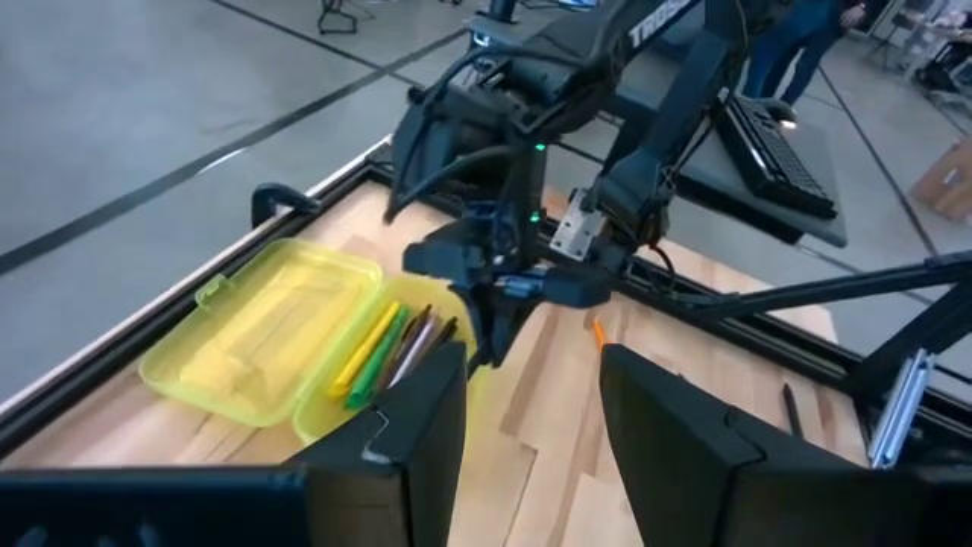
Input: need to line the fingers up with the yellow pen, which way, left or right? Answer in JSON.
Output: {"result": "left"}
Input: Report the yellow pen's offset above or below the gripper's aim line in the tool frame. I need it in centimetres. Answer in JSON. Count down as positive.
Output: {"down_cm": 19.6}
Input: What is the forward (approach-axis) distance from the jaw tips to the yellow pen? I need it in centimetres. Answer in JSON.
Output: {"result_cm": 29.3}
